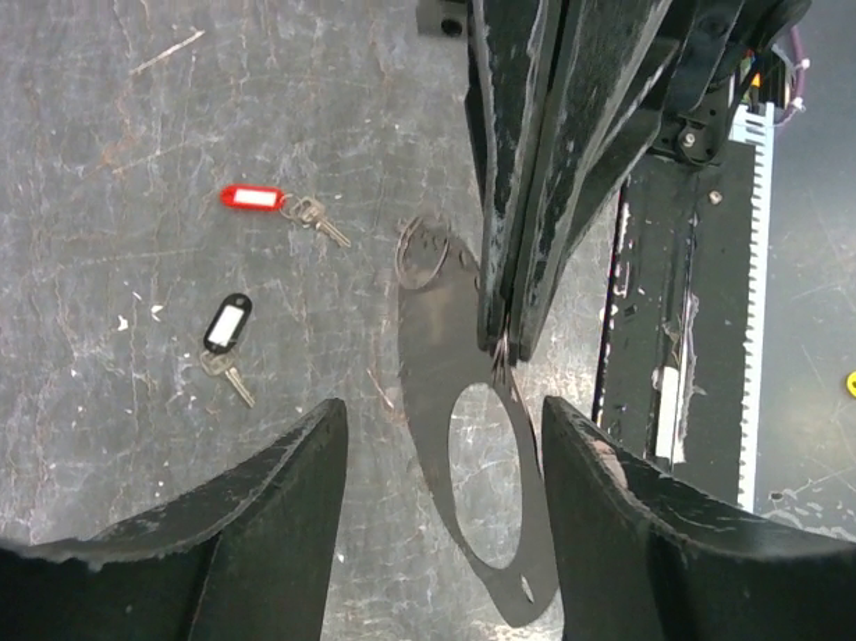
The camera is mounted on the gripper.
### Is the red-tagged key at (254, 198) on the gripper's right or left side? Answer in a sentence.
The red-tagged key at (254, 198) is positioned to the gripper's left.

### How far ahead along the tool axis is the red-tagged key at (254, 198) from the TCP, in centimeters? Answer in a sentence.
The red-tagged key at (254, 198) lies ahead of the gripper tips, along the gripper axis, by 29.3 centimeters.

